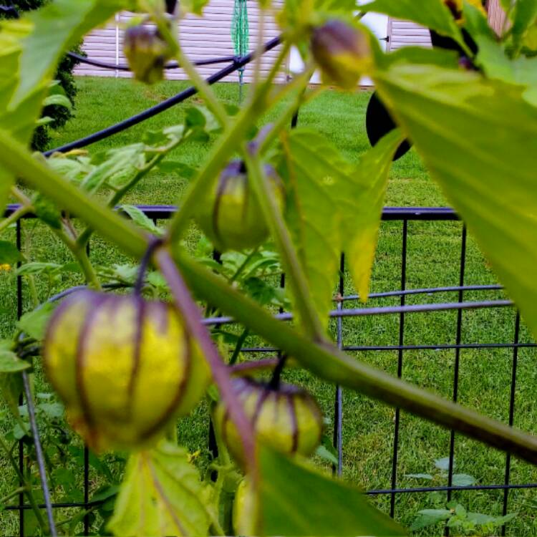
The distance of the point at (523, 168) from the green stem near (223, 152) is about 7.3 cm.
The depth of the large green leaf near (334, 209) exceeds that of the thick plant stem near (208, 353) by 13.5 cm.
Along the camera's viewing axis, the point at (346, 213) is 41.4 cm out.
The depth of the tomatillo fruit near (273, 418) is 33.8 cm.
